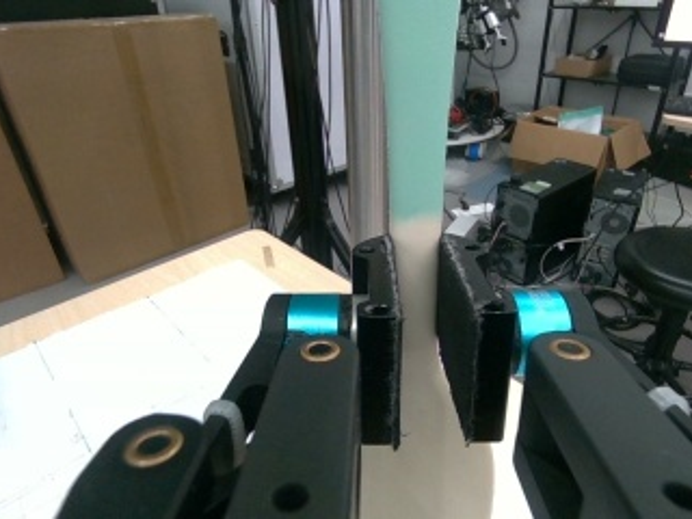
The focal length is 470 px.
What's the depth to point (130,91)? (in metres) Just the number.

1.69

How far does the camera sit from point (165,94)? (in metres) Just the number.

1.76

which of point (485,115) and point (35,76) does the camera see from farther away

point (485,115)

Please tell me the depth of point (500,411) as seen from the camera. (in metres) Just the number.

0.08

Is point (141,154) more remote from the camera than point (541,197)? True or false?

true

